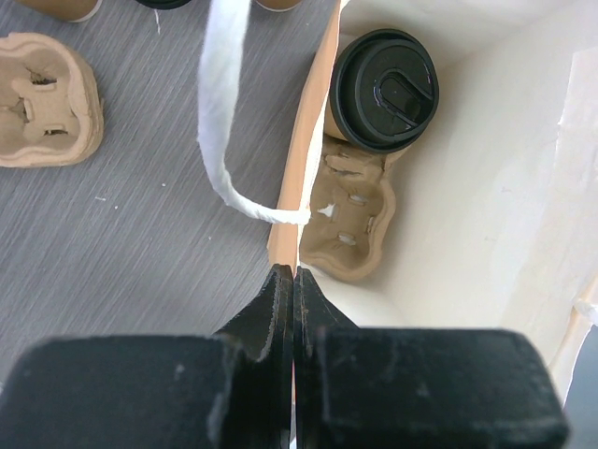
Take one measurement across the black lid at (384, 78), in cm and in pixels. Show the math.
Real size ≈ 8.7 cm
Opposite edges: (384, 30), (384, 152)
Apparent size = 152 − 30 = 122 px
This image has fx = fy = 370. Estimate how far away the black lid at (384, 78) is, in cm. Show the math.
Depth = focal length × real size / apparent size = 370 × 8.7 / 122 = 26.4 cm
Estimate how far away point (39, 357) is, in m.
0.033
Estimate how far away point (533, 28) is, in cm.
20.9
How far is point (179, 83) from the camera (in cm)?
36.5
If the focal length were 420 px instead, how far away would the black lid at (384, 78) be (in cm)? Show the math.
Depth = focal length × real size / apparent size = 420 × 8.7 / 122 = 30.0 cm
